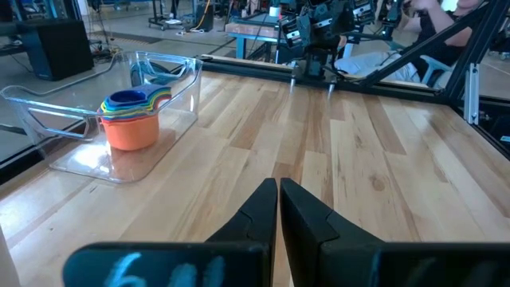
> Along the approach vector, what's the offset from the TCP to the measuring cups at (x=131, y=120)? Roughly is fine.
26 cm
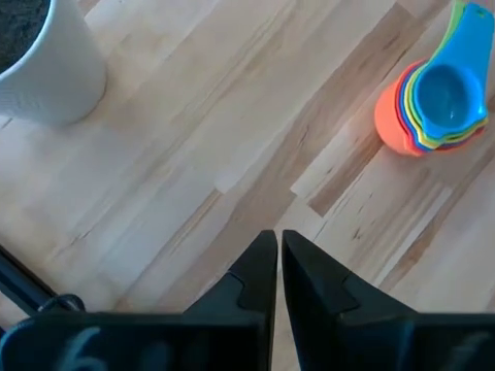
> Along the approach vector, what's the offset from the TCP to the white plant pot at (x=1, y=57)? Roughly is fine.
13 cm
